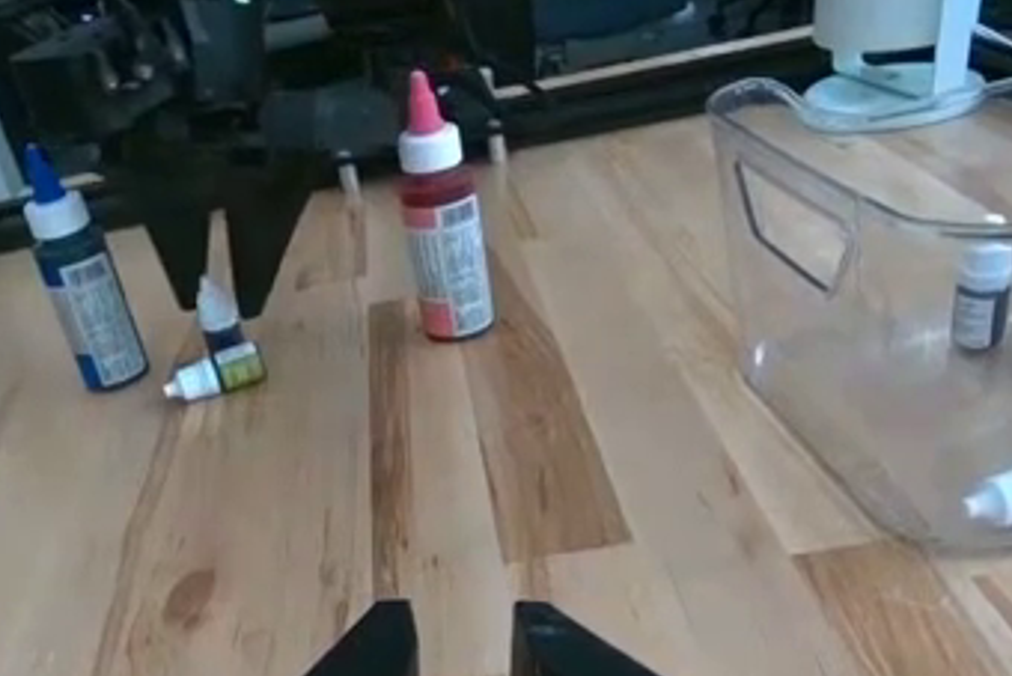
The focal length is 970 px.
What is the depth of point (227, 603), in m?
0.334
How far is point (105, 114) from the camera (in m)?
0.373
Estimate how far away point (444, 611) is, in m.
0.308
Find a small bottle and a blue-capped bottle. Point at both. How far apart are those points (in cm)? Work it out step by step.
Small bottle: pixel (439, 183), depth ≈ 42.7 cm
Blue-capped bottle: pixel (69, 242), depth ≈ 45.4 cm
Offset in the image plane ≈ 17.4 cm
Depth offset = 45.4 - 42.7 = 2.7 cm
Distance = √(offset in the image plane² + depth offset²) = √(17.4² + 2.7²) = 17.6 cm
